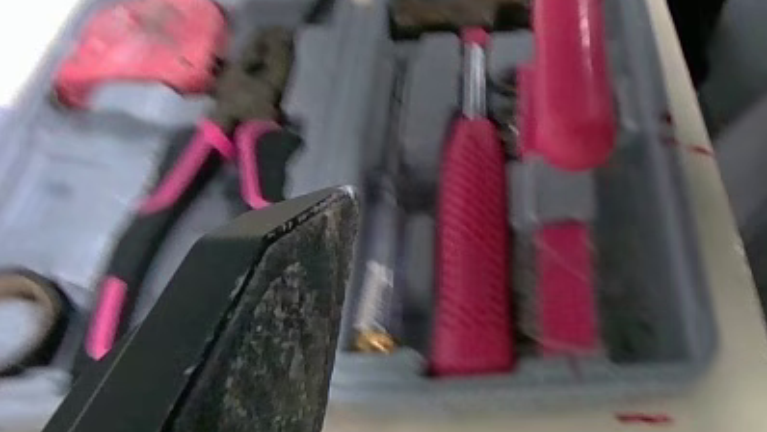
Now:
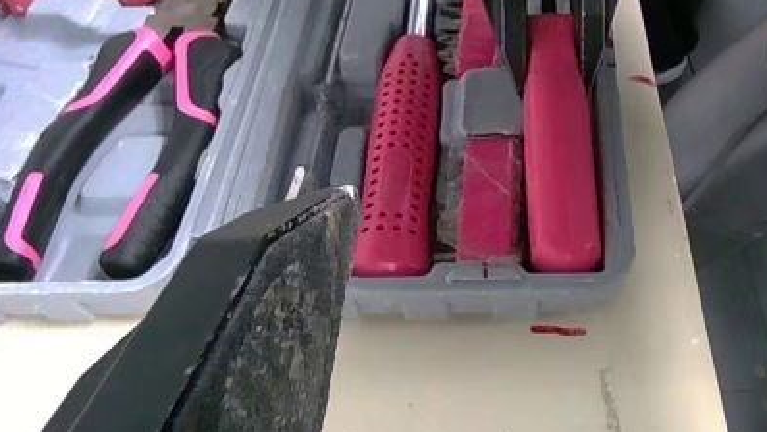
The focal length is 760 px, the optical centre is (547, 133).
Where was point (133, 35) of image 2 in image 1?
[194, 128]
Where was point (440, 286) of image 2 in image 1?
[527, 382]
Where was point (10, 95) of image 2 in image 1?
[78, 195]
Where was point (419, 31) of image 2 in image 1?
[476, 112]
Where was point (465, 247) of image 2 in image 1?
[549, 340]
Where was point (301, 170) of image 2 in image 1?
[374, 264]
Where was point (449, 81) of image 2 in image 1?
[513, 164]
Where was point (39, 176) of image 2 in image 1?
[115, 280]
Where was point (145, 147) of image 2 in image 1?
hidden
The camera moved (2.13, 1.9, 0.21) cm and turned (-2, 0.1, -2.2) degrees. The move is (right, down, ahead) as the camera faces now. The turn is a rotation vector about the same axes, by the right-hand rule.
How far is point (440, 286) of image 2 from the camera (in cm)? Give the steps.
In image 1: (527, 382)
Lens distortion: small
Corrected for the turn = (527, 382) rotated by (2, -0.1, 2.2) degrees = (517, 352)
Parallax in x = 517 - 440 = 77 px
Pixels from centre = 517 - 547 = -30 px
Depth = (focal length × move right - pixels from centre × move ahead) / parallax = (760 × 2.13 - (-30) × 0.21) / 77 = (1618.8 - (-6.3)) / 77 = 1625.1 / 77 = 21.1 cm
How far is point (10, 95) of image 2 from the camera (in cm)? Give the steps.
In image 1: (78, 195)
Lens distortion: too large to triangulate
Depth ≈ 25.4 cm
